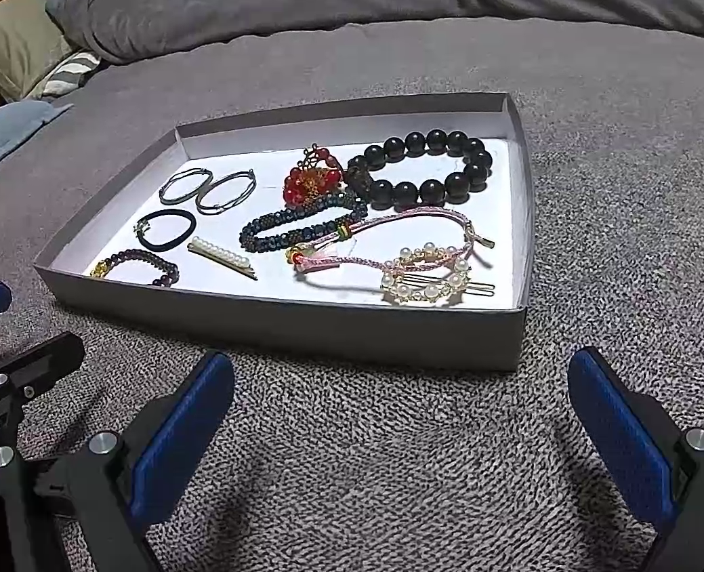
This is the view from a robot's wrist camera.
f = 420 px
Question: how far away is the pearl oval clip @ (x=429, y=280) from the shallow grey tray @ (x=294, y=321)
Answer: 6.7 cm

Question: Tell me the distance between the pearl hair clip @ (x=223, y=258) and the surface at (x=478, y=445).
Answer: 17.2 cm

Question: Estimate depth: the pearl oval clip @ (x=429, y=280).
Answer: 18.8 cm

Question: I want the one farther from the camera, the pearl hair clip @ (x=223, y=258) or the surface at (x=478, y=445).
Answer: the pearl hair clip @ (x=223, y=258)

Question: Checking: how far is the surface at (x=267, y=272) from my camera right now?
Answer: 22.0 cm

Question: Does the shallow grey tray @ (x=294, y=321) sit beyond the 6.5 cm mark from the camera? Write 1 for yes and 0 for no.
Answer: 1

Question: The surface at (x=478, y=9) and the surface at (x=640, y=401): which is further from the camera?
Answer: the surface at (x=478, y=9)

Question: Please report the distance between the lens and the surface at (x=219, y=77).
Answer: 54.4 cm

